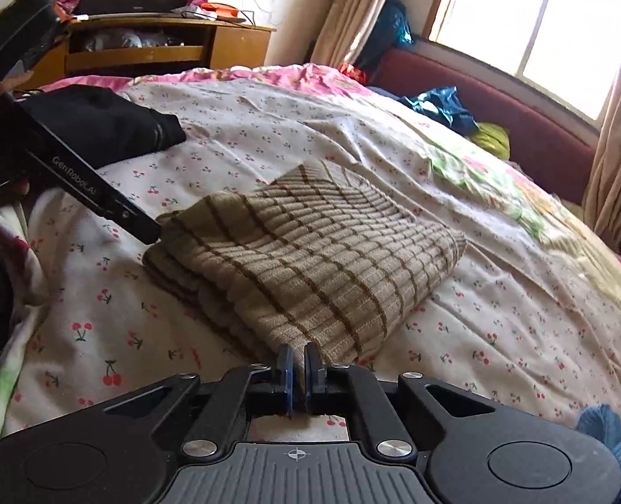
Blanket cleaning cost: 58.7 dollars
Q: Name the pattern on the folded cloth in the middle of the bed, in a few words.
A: Brown checks on beige
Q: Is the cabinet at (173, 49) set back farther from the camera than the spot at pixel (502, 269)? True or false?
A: True.
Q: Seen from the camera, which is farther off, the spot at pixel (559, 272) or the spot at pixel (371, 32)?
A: The spot at pixel (371, 32).
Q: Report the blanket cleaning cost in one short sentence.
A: The blanket cleaning cost is 58.7 dollars.
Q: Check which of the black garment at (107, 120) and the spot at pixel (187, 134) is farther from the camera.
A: The spot at pixel (187, 134).
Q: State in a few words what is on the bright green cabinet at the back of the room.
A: The cabinet is brown wood, not green.
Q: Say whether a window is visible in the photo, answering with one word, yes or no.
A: Yes
